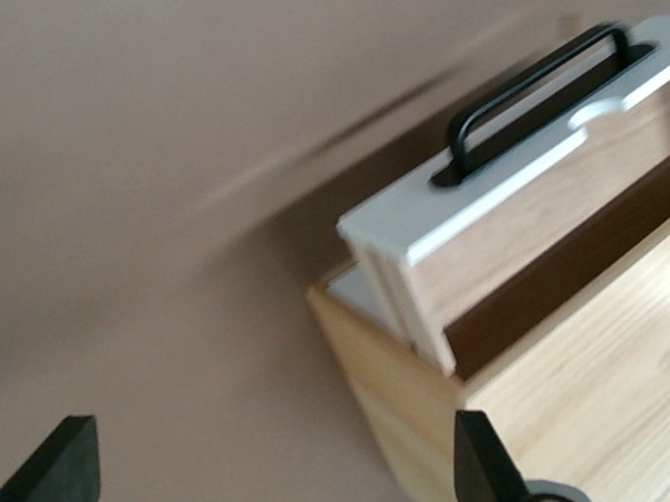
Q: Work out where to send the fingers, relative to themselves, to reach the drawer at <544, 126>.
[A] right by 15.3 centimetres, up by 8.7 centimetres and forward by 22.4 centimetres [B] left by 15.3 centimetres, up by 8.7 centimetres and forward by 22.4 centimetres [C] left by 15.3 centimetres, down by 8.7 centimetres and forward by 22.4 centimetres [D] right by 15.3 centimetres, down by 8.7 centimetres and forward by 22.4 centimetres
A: [A] right by 15.3 centimetres, up by 8.7 centimetres and forward by 22.4 centimetres
